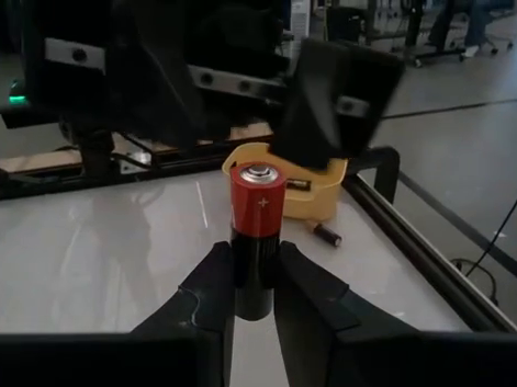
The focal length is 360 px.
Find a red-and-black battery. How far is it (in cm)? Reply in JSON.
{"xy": [256, 235], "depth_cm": 9.3}
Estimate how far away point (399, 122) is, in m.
2.829
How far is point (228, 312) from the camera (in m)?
0.073
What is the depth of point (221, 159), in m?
0.607
